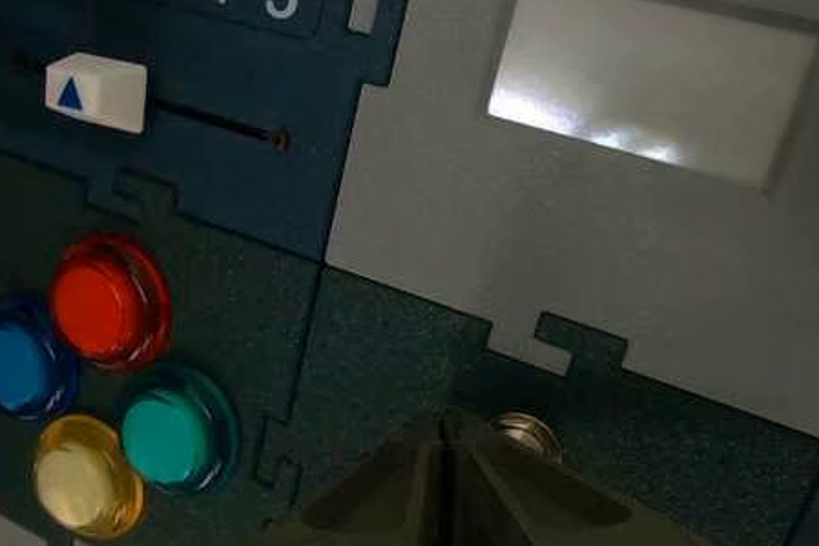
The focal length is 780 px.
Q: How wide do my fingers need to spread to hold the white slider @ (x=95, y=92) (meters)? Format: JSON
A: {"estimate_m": 0.020}
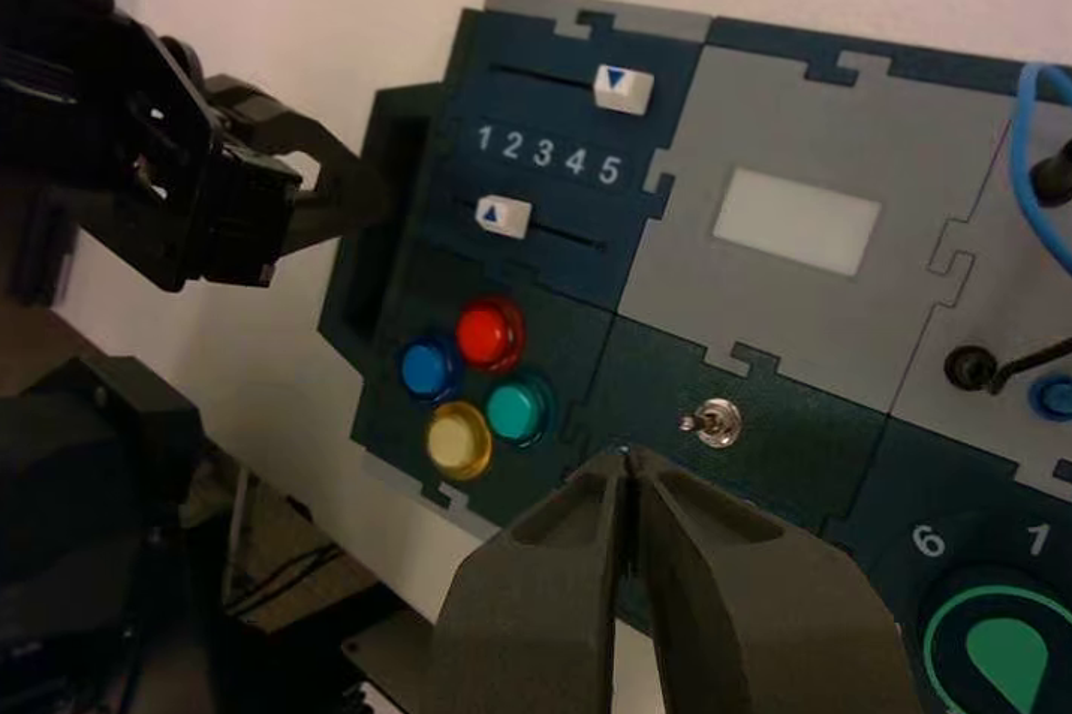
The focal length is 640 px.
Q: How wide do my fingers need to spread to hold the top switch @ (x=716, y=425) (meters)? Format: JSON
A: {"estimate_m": 0.017}
